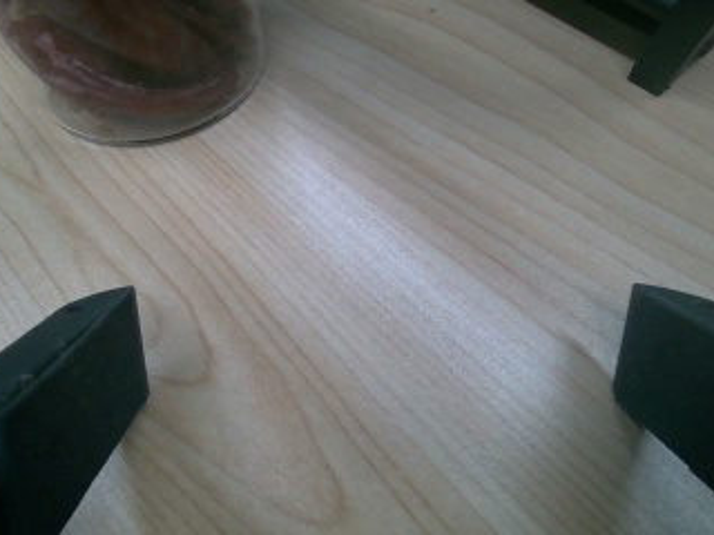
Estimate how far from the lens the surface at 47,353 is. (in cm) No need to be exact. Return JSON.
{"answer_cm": 6}
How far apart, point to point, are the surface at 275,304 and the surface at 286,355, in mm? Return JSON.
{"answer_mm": 12}
